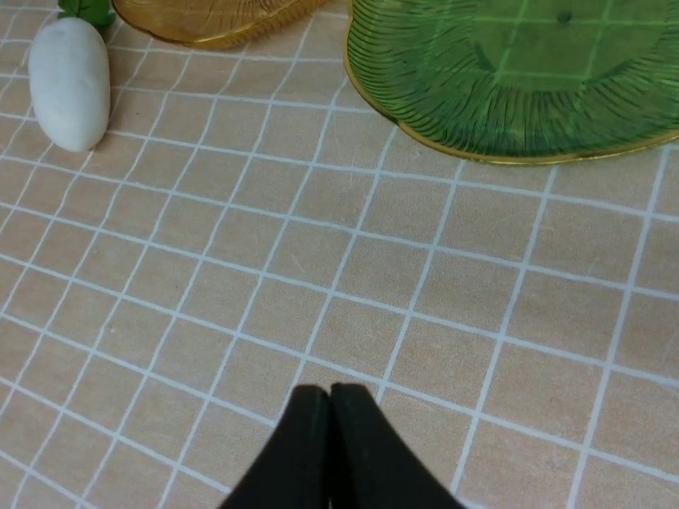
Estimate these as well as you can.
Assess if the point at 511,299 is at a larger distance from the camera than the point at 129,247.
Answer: No
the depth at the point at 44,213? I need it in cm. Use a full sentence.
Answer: The depth of the point at 44,213 is 48.3 centimeters.
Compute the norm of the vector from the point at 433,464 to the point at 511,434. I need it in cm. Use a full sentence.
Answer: The distance of the point at 433,464 from the point at 511,434 is about 3.9 centimeters.
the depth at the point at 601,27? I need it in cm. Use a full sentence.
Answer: The point at 601,27 sits 37.7 centimeters from the camera.
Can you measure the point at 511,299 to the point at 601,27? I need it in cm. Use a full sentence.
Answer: From the point at 511,299 to the point at 601,27 it is 17.1 centimeters.
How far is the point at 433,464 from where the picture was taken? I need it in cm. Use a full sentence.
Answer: Looking through the camera, the point at 433,464 is about 30.7 centimeters away.
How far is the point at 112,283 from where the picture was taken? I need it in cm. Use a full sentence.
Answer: The z-distance from the camera to the point at 112,283 is 42.9 centimeters.
